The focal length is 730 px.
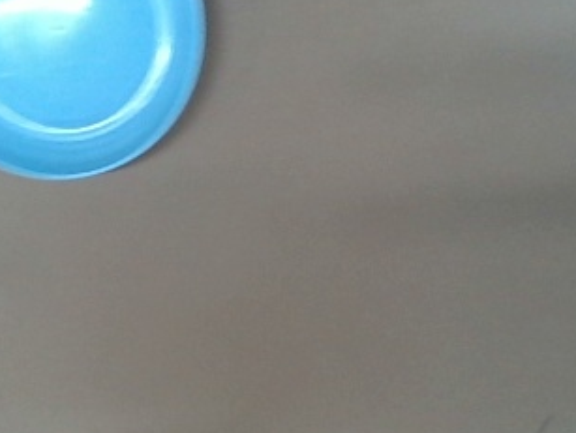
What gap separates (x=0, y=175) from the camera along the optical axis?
0.512 metres

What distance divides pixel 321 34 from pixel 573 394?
34.1cm

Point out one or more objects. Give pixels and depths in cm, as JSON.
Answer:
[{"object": "blue plate", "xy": [47, 21], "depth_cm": 48.0}]

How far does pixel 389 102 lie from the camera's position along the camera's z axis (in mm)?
513

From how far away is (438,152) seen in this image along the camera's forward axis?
525mm

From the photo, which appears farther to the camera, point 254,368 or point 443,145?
point 254,368

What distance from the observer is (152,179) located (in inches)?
20.40

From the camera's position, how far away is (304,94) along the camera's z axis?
50.9 centimetres

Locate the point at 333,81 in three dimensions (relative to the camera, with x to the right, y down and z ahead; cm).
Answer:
(3.0, -9.3, 50.7)

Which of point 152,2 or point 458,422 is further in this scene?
point 458,422

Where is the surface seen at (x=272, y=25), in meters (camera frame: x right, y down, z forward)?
(-0.011, -0.130, 0.495)

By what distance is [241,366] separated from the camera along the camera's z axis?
56.1cm

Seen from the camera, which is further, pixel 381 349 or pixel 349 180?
pixel 381 349

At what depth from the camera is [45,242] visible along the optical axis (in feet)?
1.728

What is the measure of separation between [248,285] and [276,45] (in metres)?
0.176

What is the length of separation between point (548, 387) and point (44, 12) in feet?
1.531

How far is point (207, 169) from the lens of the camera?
1.702 ft

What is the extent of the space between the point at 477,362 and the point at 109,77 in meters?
0.348
